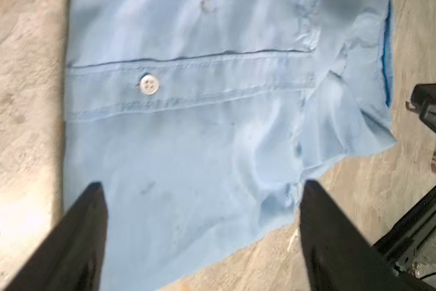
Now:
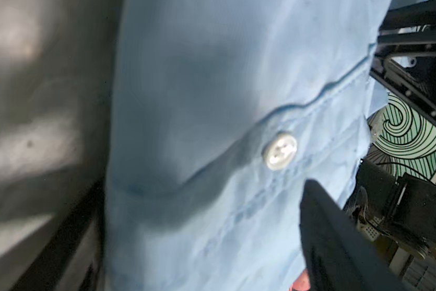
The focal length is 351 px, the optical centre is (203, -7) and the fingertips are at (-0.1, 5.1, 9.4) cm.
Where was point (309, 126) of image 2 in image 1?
[167, 75]
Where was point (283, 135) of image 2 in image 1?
[148, 75]
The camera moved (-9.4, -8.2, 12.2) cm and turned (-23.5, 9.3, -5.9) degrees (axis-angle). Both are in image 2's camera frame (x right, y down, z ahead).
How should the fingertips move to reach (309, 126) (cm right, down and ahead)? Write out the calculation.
In image 1: (167, 75)
Lens distortion: small
Corrected for the turn = (167, 75) rotated by (23.5, -9.3, 5.9) degrees = (107, -78)
Shift in y = -78 - 126 = -204 px
Pixels from centre = -78 - (-7) = -71 px
Depth = (focal length * move down - pixels from centre * move ahead) / shift = (351 * (-8.2) - (-71) * 12.2) / (-204) = (-2878.2 - (-866.2)) / (-204) = -2012 / (-204) = 9.9 cm
Right of the camera ~ 3.0 cm
Down from the camera ~ 3.5 cm
From the fingertips = (right, down, depth) - fingertips = (3.0, 3.5, 9.9) - (-0.1, 5.1, 9.4) = (3.1, -1.6, 0.5) cm
Would closing now pinch that exact spot? maybe
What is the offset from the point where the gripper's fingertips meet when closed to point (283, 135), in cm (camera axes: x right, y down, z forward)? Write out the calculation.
In image 1: (148, 75)
Lens distortion: small
Corrected for the turn = (148, 75) rotated by (23.5, -9.3, 5.9) degrees = (87, -80)
Shift in y = -80 - 135 = -215 px
Pixels from centre = -80 - (-7) = -73 px
Depth = (focal length * move down - pixels from centre * move ahead) / shift = (351 * (-8.2) - (-73) * 12.2) / (-215) = (-2878.2 - (-890.6)) / (-215) = -1987.6 / (-215) = 9.2 cm
Right of the camera ~ 2.1 cm
Down from the camera ~ 3.5 cm
From the fingertips = (right, down, depth) - fingertips = (2.1, 3.5, 9.2) - (-0.1, 5.1, 9.4) = (2.2, -1.6, -0.2) cm
Would closing now pinch that exact spot? maybe
